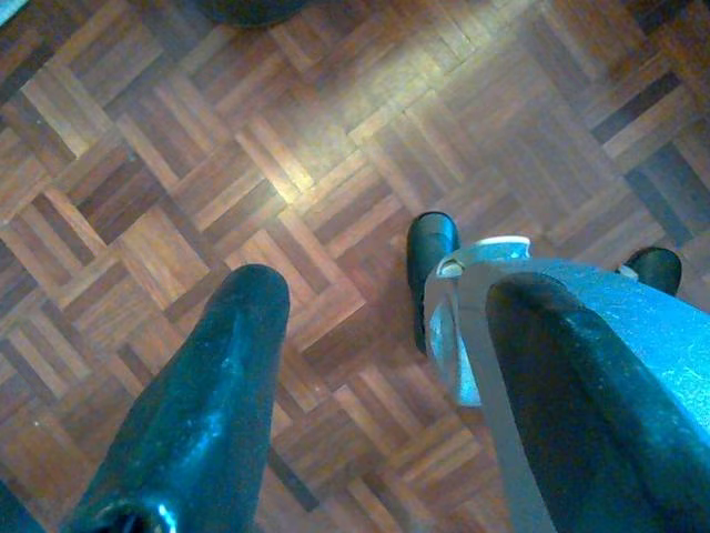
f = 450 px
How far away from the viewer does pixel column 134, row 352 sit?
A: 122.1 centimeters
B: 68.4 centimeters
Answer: B
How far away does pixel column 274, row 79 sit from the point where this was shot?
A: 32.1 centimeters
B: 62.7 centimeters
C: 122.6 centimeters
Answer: B
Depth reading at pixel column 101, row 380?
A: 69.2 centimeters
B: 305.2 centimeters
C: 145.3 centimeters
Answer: A
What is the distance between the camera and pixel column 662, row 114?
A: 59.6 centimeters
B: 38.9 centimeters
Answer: A
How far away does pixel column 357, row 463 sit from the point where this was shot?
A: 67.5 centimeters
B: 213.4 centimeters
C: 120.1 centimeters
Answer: A
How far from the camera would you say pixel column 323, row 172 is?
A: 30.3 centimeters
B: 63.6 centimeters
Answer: B
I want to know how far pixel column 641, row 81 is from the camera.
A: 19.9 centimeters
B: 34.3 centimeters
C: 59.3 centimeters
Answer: C
